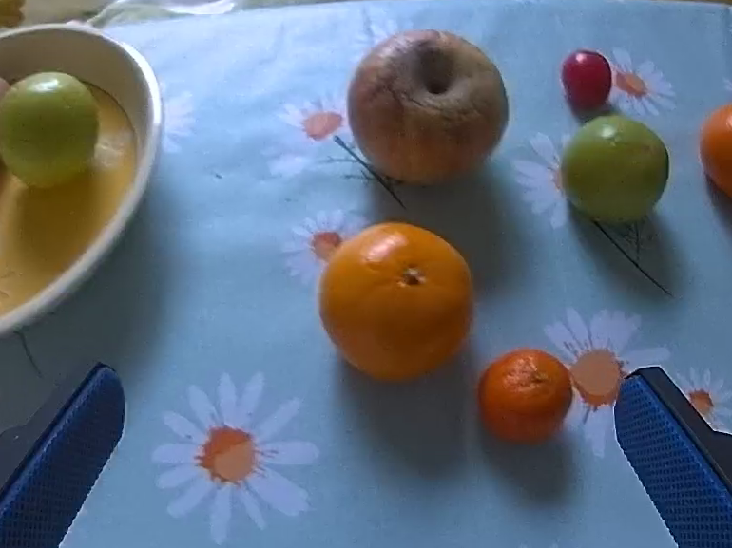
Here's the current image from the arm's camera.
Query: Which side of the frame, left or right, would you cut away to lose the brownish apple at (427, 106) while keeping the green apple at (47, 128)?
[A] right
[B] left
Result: A
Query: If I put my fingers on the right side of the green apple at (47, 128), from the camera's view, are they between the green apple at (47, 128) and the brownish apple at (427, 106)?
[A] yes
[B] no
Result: A
